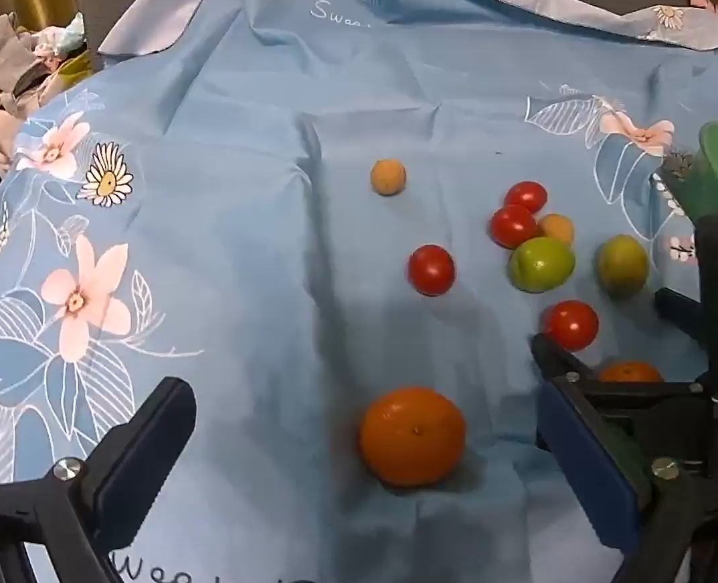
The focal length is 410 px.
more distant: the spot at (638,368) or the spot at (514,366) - the spot at (514,366)
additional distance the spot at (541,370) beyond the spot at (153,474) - 106 millimetres
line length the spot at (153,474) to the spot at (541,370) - 176 millimetres
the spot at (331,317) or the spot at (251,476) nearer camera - the spot at (251,476)
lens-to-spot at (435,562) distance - 133 millimetres
